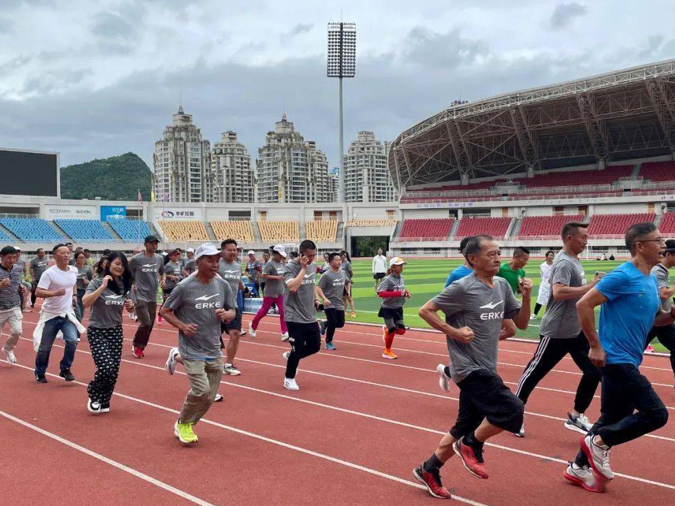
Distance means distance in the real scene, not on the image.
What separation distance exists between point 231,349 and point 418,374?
2.90m

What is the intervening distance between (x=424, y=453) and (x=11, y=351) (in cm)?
796

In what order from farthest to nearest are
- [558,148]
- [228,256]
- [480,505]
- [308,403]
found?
[558,148], [228,256], [308,403], [480,505]

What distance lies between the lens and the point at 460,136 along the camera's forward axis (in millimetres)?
61768

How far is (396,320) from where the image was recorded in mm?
11319

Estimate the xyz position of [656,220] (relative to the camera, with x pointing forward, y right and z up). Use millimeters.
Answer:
(58781, 29025, 2914)

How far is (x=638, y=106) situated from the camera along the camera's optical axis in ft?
180

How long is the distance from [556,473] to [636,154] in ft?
221

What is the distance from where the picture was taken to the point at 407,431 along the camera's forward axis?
21.9 ft

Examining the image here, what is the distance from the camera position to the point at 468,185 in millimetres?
72293

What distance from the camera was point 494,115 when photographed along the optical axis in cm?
5715

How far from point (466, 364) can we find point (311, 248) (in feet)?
12.5

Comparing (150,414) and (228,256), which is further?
(228,256)

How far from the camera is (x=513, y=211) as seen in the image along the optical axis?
67236 mm

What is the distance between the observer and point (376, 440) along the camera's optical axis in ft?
20.9

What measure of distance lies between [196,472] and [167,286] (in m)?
9.65

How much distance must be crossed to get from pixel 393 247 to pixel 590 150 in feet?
73.6

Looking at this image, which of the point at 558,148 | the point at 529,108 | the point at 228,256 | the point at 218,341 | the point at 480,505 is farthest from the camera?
the point at 558,148

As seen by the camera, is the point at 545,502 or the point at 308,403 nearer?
the point at 545,502

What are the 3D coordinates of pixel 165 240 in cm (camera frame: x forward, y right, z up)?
(6306, -1707, 126)

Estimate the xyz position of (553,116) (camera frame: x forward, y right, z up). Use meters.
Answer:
(58.19, 19.48, 12.36)

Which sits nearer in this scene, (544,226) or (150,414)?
(150,414)

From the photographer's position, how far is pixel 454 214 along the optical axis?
232 ft
